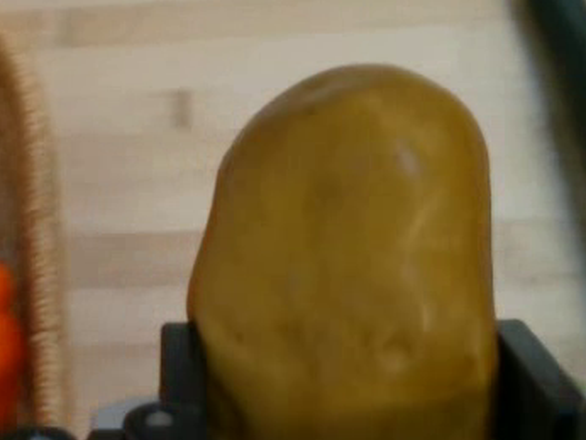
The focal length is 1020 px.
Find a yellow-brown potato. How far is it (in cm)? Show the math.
Position in the image: (342, 307)
Edge pixels: (188, 299), (492, 299)
Span in the image = 492 - 188 = 304 px
True span ≈ 5.0 cm
Depth = focal length * true span / span in the image = 1020 * 5.0 / 304 = 16.8 cm
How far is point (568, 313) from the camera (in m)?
0.383
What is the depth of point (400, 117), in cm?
16.3
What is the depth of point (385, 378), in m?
0.156
